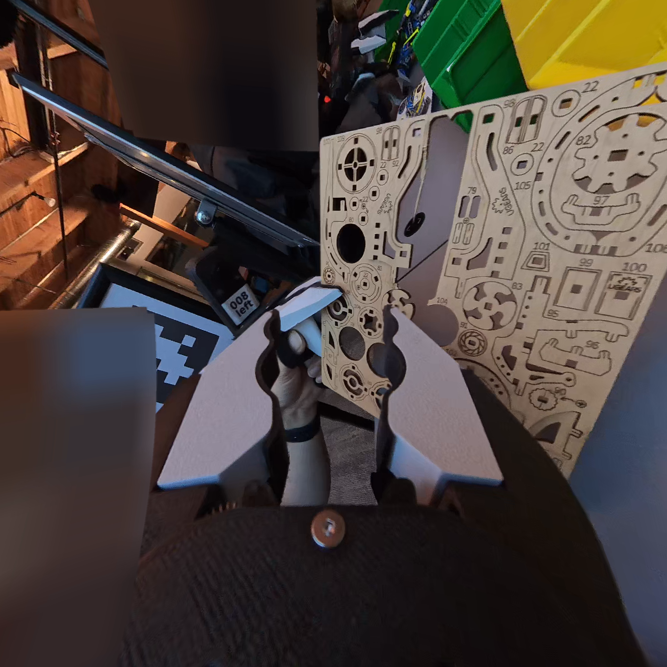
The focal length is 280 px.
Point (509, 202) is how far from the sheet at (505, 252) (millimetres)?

Approximately 20 mm.

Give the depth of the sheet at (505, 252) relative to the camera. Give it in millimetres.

Approximately 122 mm.

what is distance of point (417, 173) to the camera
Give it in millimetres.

Approximately 141 mm.

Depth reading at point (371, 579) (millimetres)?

Approximately 44 mm.

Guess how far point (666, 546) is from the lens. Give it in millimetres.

Approximately 104 mm.

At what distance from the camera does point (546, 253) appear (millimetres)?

Approximately 112 mm.

